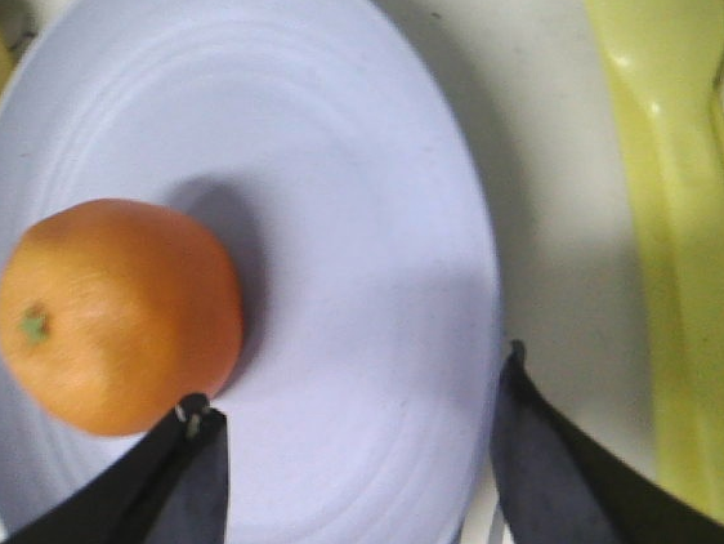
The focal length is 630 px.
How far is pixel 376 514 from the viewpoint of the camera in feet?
0.589

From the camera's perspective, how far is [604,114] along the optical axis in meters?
0.159

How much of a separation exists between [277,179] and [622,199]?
10.6cm

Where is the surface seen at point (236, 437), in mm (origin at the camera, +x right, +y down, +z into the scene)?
(-42, 56, 213)

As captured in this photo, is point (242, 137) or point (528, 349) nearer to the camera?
point (528, 349)

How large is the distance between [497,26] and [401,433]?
0.116 metres

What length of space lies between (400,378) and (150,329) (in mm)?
71

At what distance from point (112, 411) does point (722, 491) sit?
146mm

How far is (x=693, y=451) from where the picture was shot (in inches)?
5.53

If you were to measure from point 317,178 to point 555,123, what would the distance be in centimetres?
7.3

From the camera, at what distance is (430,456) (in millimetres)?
171

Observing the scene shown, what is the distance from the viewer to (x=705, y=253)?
13.9cm

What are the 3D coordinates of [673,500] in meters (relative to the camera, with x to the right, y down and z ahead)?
(0.037, 0.027, 0.077)

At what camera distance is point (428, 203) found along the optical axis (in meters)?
0.168

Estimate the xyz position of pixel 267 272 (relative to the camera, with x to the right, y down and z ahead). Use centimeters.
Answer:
(-3.2, 0.0, 21.0)

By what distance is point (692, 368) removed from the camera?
14.0 cm

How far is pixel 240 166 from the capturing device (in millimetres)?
218

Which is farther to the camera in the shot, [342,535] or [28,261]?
[342,535]

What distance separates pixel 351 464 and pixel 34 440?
0.454 ft

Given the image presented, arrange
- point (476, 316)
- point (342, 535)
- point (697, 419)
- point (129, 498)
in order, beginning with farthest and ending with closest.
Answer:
point (342, 535)
point (476, 316)
point (697, 419)
point (129, 498)

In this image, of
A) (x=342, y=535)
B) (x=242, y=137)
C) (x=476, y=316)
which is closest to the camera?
(x=476, y=316)

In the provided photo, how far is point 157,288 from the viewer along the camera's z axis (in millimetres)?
166

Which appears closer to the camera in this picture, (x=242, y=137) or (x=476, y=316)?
(x=476, y=316)
